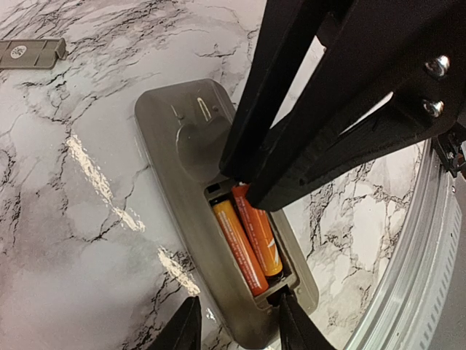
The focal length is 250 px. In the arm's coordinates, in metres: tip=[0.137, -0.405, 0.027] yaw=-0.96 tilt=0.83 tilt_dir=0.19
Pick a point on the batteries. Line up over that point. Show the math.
Batteries: at (247, 240)
Going straight down, the gripper lands at: (240, 308)
Error right in the image ~ 0.003 m
Error up in the image ~ 0.029 m
Image right, in the arm's axes = (cos(yaw), sin(yaw)) = (cos(-0.96), sin(-0.96)) = (0.574, -0.819)
Image up, in the arm's axes = (-sin(yaw), cos(yaw)) = (0.819, 0.574)
Move = error right * image right + error up * image up = 0.003 * (0.574, -0.819) + 0.029 * (0.819, 0.574) = (0.025, 0.014) m
New position = tip + move = (0.137, -0.405) + (0.025, 0.014) = (0.162, -0.391) m
Length of the move = sqrt(0.025**2 + 0.014**2) = 0.029 m
Lined up already (within 0.02 m)? 0.029 >= 0.02, so no
